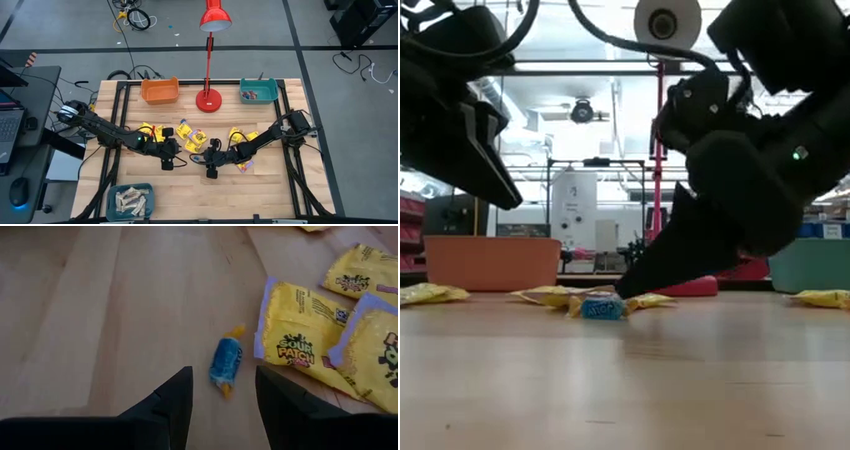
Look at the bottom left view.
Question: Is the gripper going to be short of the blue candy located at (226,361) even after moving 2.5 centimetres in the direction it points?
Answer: No

